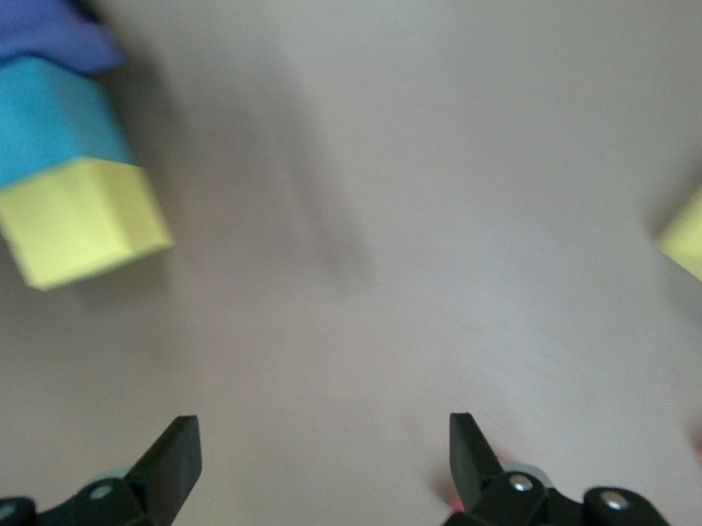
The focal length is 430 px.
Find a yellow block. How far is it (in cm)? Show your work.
Position in the image: (81, 218)
Endpoints: (58, 166), (101, 271)
Apparent size = √((101 − 58)² + (271 − 166)²) = 113 px
Real size ≈ 6.5 cm
Depth = focal length × real size ÷ apparent size = 430 × 6.5 ÷ 113 = 24.7 cm
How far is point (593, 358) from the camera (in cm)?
30.8
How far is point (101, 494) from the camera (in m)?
0.10
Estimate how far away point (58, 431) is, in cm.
33.1
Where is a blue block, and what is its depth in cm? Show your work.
Position in the image: (57, 119)
Endpoints: (47, 61), (65, 161)
Apparent size = √((65 − 47)² + (161 − 61)²) = 102 px
Real size ≈ 6.1 cm
Depth = focal length × real size ÷ apparent size = 430 × 6.1 ÷ 102 = 25.7 cm
